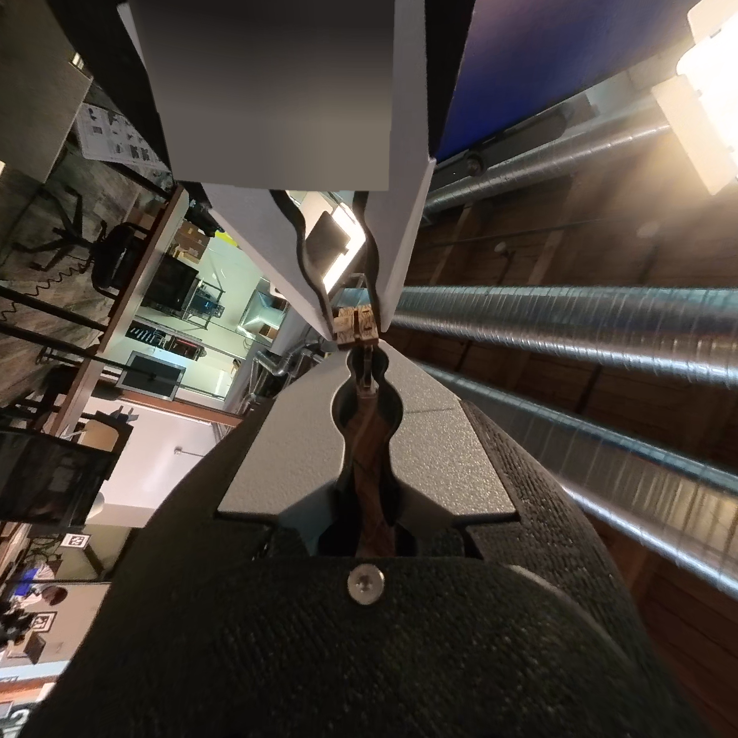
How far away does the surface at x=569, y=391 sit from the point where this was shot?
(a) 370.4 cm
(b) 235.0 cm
b
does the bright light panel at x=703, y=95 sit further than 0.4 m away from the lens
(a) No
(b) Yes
b
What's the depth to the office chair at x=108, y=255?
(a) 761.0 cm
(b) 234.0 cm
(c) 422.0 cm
b
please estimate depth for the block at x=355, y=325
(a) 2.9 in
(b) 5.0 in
b
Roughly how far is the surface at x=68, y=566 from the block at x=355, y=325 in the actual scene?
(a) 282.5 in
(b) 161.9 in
a
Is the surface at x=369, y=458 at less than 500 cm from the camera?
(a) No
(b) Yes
b
